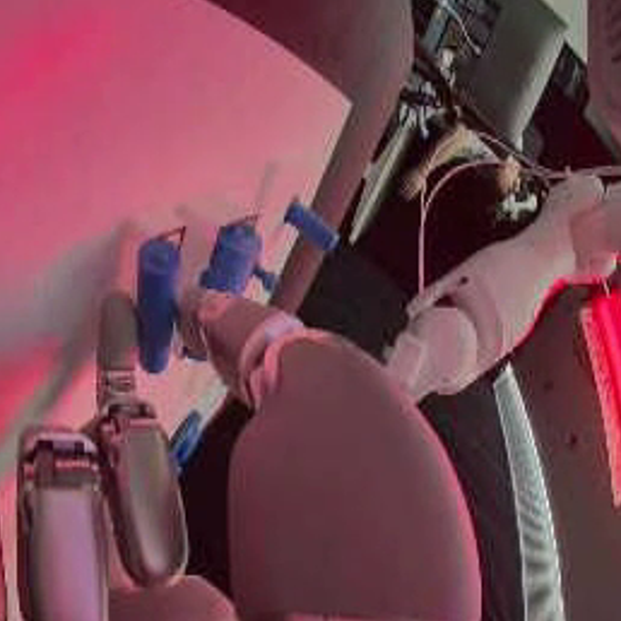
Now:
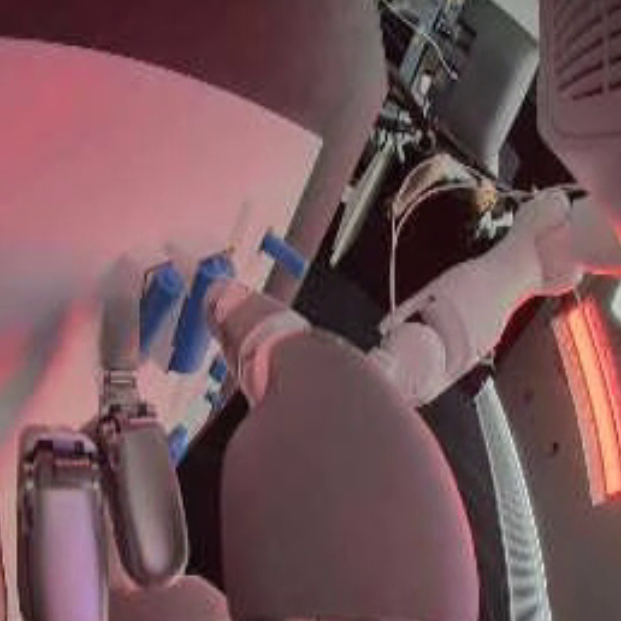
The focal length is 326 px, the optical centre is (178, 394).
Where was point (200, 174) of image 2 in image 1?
[220, 127]
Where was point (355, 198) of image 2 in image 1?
[375, 175]
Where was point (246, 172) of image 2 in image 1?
[272, 130]
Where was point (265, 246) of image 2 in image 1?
[290, 216]
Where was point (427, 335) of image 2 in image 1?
[458, 319]
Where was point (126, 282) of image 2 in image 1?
[132, 255]
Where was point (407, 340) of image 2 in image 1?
[437, 324]
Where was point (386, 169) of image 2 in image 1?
[407, 146]
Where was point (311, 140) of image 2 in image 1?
[341, 100]
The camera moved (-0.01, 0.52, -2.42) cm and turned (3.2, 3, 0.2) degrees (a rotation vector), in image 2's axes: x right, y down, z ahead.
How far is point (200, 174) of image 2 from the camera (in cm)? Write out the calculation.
Match in image 1: (220, 127)
Lens distortion: too large to triangulate
Depth ≈ 14.5 cm
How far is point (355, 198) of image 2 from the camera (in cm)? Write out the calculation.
Match in image 1: (375, 175)
Lens distortion: too large to triangulate
Depth ≈ 152.0 cm
